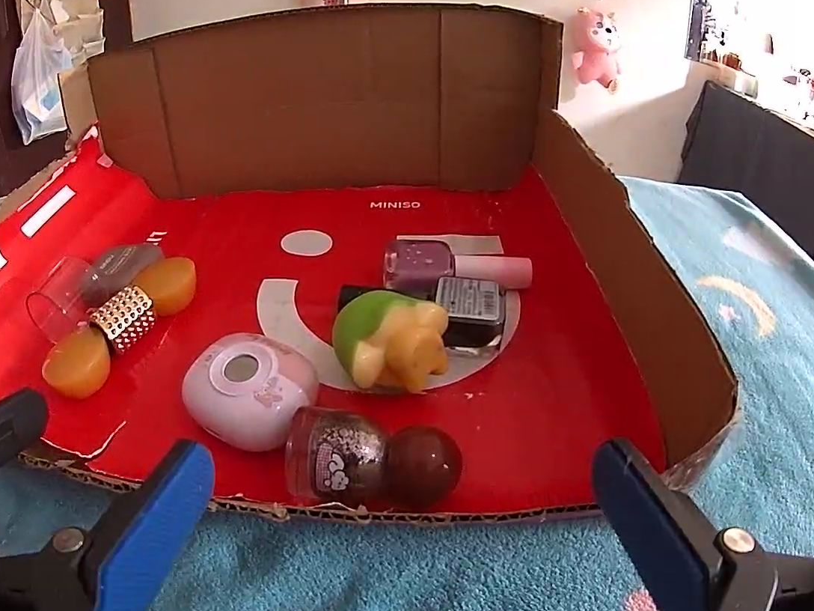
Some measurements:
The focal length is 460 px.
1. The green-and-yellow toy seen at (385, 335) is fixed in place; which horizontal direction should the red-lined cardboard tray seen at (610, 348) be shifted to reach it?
left
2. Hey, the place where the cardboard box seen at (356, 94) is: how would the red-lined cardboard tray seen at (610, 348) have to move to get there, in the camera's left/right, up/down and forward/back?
left by 4.7 inches, up by 6.5 inches, forward by 4.5 inches
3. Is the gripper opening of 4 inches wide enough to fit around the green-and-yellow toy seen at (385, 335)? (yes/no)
yes
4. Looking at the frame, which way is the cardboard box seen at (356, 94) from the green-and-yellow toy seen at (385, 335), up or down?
up
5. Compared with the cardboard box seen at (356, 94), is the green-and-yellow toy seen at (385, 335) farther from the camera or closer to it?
closer
